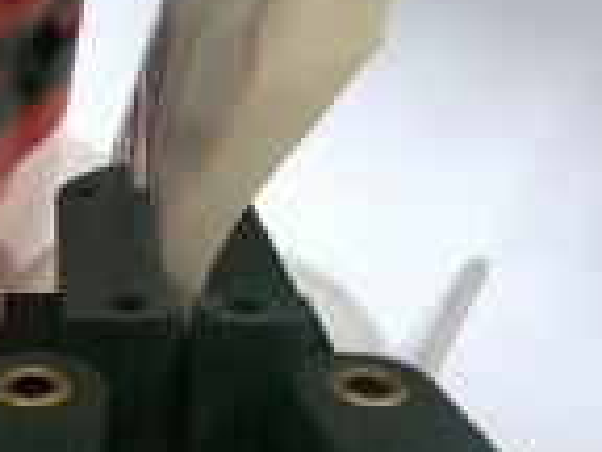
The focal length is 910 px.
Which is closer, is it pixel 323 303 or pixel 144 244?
pixel 144 244

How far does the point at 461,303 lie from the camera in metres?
0.28

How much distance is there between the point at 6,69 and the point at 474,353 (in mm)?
172

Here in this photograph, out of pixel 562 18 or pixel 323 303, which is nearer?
pixel 323 303

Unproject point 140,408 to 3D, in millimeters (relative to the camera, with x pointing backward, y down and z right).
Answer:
(-84, 17, -15)

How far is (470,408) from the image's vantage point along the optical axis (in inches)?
9.86

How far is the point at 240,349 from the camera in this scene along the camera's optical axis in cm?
8.6

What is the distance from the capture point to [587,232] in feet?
1.06

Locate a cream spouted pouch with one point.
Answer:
[265,2]

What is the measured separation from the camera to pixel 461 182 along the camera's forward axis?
32.3cm

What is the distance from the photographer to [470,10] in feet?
1.37

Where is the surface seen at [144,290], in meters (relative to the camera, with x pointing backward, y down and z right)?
(-0.088, 0.006, -0.015)

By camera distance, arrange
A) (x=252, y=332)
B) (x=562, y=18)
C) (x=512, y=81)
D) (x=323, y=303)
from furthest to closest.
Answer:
(x=562, y=18) → (x=512, y=81) → (x=323, y=303) → (x=252, y=332)

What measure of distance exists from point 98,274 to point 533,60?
0.33 metres

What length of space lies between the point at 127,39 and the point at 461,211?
0.13 meters

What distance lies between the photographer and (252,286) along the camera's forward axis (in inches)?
3.70

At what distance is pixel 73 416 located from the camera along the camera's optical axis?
0.231ft
